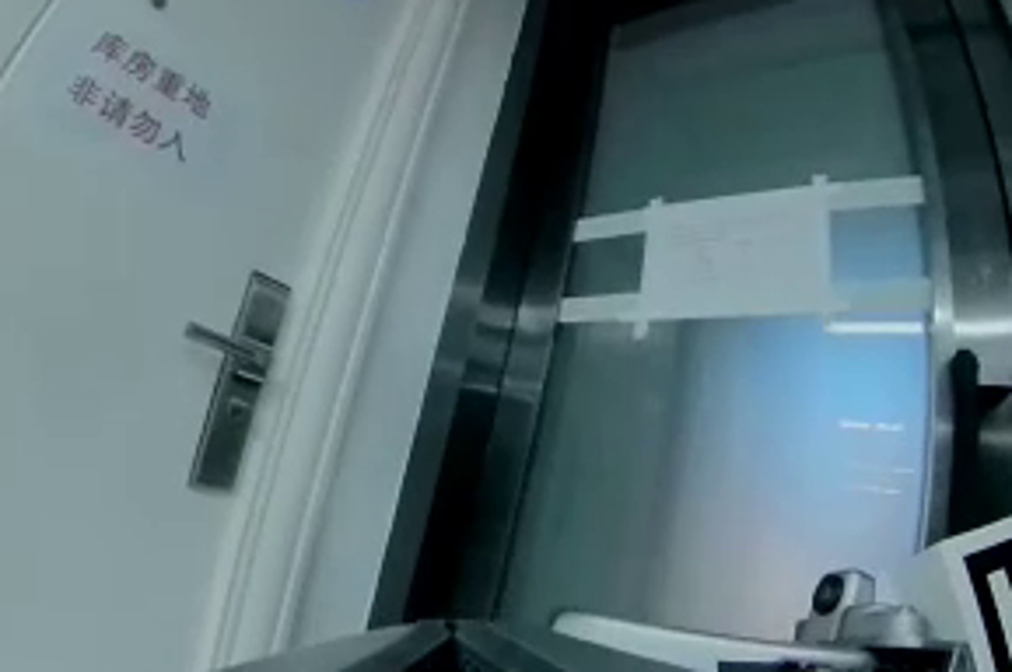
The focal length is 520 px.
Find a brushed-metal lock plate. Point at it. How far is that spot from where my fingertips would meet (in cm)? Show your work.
Where the fingertips would meet: at (481, 621), depth ≈ 11.0 cm
Brushed-metal lock plate: at (246, 355), depth ≈ 75.7 cm
Ahead = object depth − fingertip depth = 75.7 − 11.0 = 64.7 cm
Right of the fingertips ≈ -30.3 cm
Down from the fingertips ≈ -9.0 cm
Distance = √(ahead² + right² + down²) = √(64.7² + (-30.3)² + (-9.0)²) = 72.0 cm
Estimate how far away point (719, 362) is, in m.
0.814
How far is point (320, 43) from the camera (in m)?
0.842
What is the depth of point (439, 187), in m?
1.033
